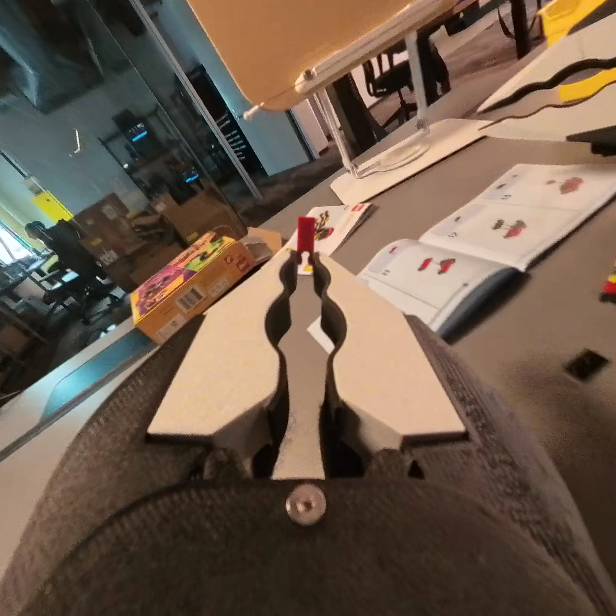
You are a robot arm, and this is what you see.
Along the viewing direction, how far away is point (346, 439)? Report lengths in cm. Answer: 7.9
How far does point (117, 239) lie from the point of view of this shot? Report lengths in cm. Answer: 348.0
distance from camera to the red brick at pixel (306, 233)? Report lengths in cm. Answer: 14.4
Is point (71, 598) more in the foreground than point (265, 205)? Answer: Yes
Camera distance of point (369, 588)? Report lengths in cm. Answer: 4.4
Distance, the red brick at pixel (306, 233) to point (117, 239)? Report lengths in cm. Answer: 401.3
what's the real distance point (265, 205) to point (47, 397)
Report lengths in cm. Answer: 341.4
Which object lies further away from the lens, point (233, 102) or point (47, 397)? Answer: point (233, 102)
